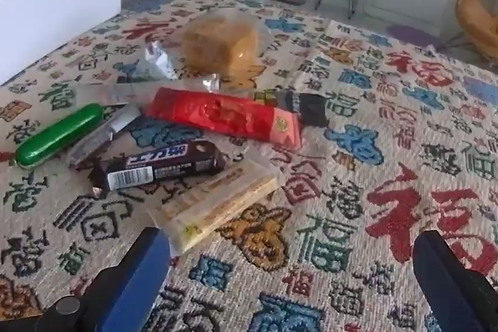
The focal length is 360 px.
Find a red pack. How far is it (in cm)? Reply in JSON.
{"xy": [229, 115], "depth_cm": 30.1}
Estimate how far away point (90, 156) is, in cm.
26.3
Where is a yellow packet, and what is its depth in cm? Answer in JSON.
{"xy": [194, 214], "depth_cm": 21.7}
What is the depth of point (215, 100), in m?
0.30
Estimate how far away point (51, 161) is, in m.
0.25
